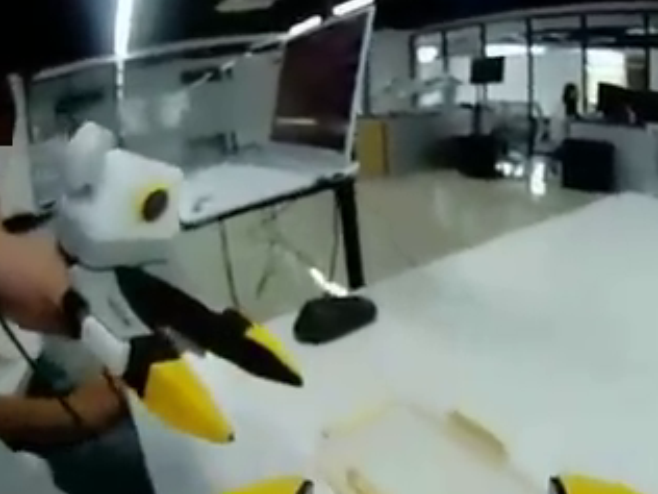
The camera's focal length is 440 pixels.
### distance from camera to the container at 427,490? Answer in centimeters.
It's 27.3 cm away.

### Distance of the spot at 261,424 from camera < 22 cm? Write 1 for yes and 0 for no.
0

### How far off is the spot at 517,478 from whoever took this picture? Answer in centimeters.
26.5 cm.

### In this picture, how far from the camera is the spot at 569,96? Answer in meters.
I'd say 4.460 m.

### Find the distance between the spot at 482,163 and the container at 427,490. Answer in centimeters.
That's roughly 497.8 cm.

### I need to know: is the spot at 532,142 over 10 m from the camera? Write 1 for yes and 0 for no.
0

